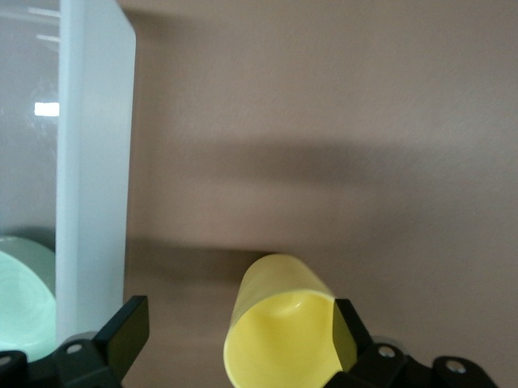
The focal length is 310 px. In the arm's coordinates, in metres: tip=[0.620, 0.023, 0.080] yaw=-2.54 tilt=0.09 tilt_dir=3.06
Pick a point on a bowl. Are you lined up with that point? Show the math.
Bowl: at (25, 290)
Going straight down, the gripper lands at: (241, 305)
Gap right in the picture ≈ -0.165 m
Gap up in the picture ≈ -0.016 m (as if seen from straight overhead; perspective puts the point's pixel above the landing spot)
Picture right, in the arm's axes = (cos(yaw), sin(yaw)) = (cos(-2.54), sin(-2.54)) = (-0.824, -0.566)
Picture up, in the arm's axes = (-sin(yaw), cos(yaw)) = (0.566, -0.824)
Move = gap right × picture right + gap up × picture up = -0.165 × (-0.824, -0.566) + (-0.016) × (0.566, -0.824) = (0.127, 0.107) m
Target = tip + move = (0.620, 0.023) + (0.127, 0.107) = (0.747, 0.130) m
Distance to move = √(0.127² + 0.107²) = 0.166 m
Lined up (within 0.02 m)? 0.166 ≥ 0.02, so no
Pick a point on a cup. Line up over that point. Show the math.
Cup: at (279, 328)
Going straight down, the gripper lands at: (241, 305)
Gap right in the picture ≈ 0.028 m
Gap up in the picture ≈ -0.052 m
Picture right, in the arm's axes = (cos(yaw), sin(yaw)) = (cos(-2.54), sin(-2.54)) = (-0.824, -0.566)
Picture up, in the arm's axes = (-sin(yaw), cos(yaw)) = (0.566, -0.824)
Move = gap right × picture right + gap up × picture up = 0.028 × (-0.824, -0.566) + (-0.052) × (0.566, -0.824) = (-0.053, 0.027) m
Target = tip + move = (0.620, 0.023) + (-0.053, 0.027) = (0.567, 0.050) m
Distance to move = √((-0.053)² + 0.027²) = 0.059 m
Lined up to begin with (within 0.02 m)? 0.059 ≥ 0.02, so no
